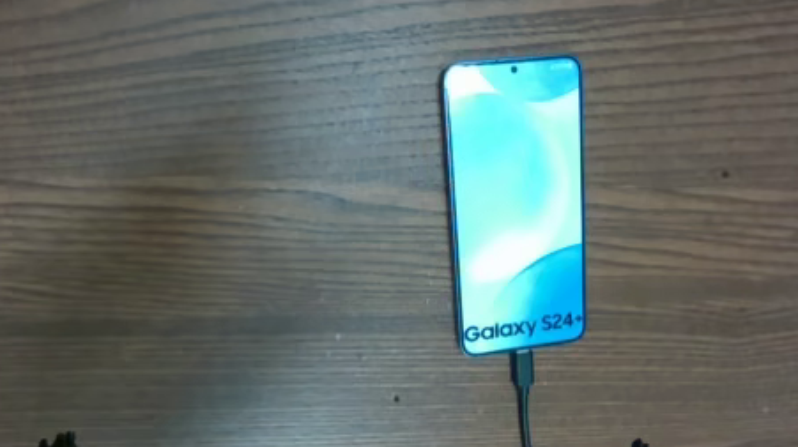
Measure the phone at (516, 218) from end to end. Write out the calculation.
Real size ≈ 15.6 cm
Opposite edges: (511, 58), (521, 348)
Size in the image = sqrt((521 - 511)^2 + (348 - 58)^2) = 290 px
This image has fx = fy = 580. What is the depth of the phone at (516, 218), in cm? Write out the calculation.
Depth = focal length * real size / size in the image = 580 * 15.6 / 290 = 31.2 cm
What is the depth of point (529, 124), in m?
0.302
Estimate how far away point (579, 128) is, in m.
0.306
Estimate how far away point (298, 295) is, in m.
0.311
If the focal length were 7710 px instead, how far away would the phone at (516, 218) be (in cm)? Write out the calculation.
Depth = focal length * real size / size in the image = 7710 * 15.6 / 290 = 414.7 cm
